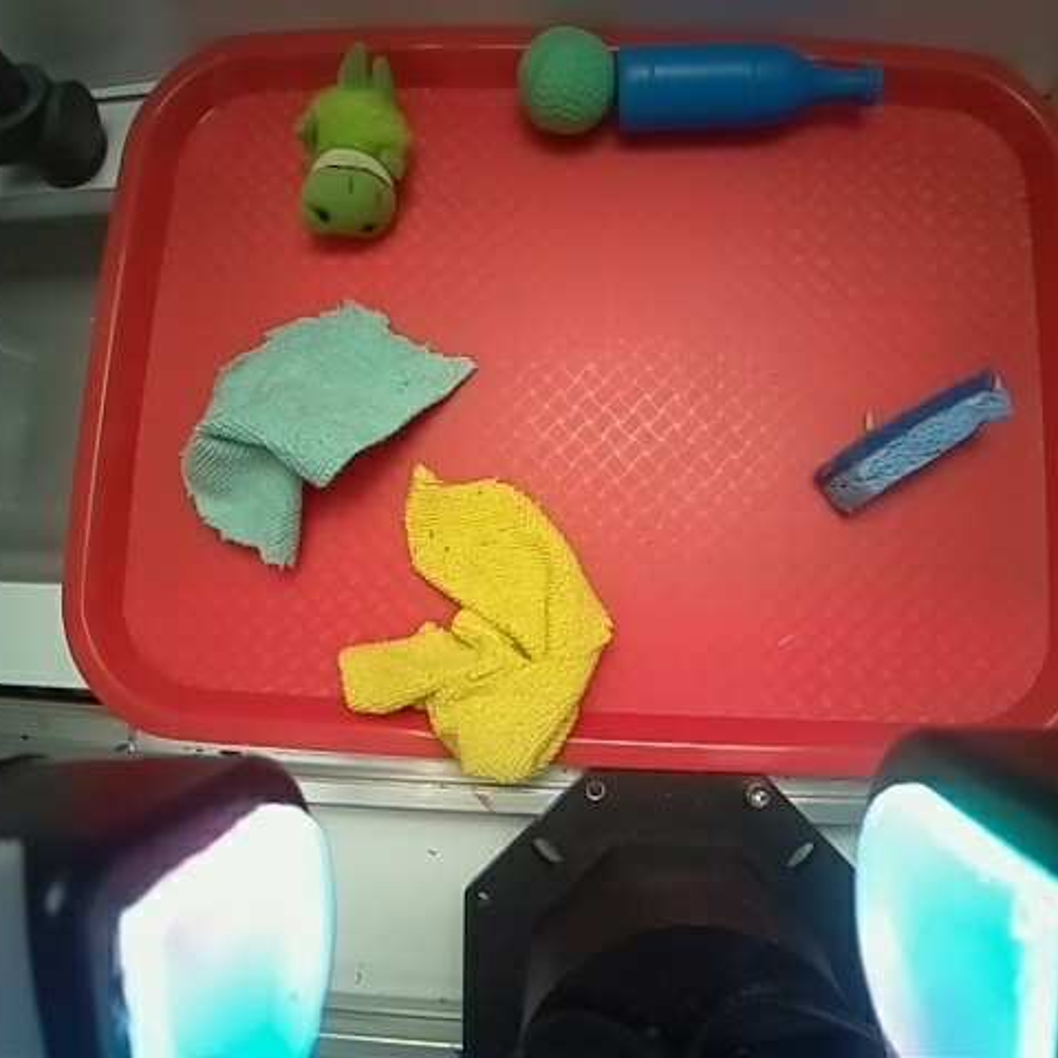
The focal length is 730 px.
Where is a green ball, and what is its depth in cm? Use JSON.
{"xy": [565, 82], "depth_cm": 27.6}
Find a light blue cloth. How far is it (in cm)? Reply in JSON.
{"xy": [292, 417], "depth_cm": 26.6}
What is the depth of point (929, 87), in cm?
29.0
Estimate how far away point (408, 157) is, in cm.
29.8
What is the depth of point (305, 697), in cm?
28.0
